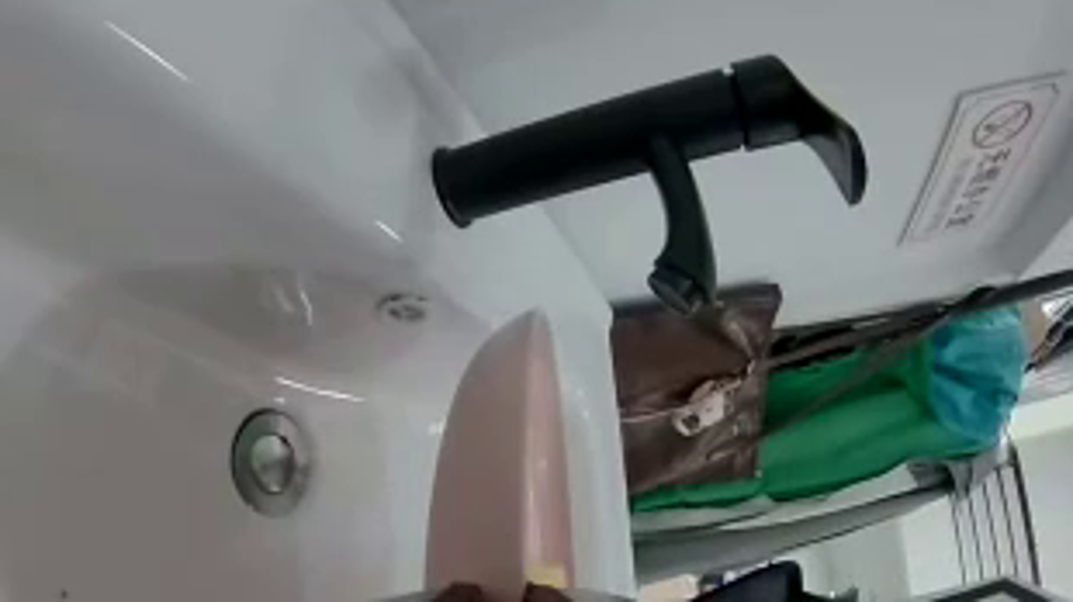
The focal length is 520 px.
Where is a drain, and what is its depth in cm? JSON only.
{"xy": [275, 461], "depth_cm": 28.7}
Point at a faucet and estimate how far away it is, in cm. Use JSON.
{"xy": [662, 150], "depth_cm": 22.4}
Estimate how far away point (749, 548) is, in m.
0.834
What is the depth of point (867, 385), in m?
0.752
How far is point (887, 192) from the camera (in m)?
0.442
